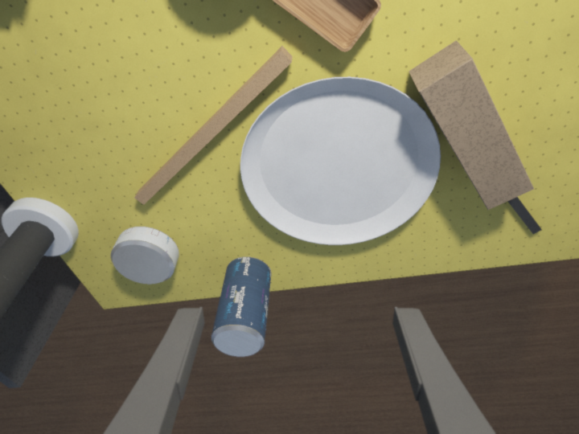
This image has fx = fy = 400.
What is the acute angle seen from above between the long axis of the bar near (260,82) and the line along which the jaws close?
43°.
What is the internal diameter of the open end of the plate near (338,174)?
0.218 meters.
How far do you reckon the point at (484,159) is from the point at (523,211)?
0.142 meters.
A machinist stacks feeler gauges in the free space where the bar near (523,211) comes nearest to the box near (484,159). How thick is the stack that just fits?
0.030 meters.
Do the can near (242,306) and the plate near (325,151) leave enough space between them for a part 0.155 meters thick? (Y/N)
N.
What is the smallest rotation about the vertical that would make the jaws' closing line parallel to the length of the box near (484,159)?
53°.
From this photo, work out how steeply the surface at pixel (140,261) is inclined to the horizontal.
0°.
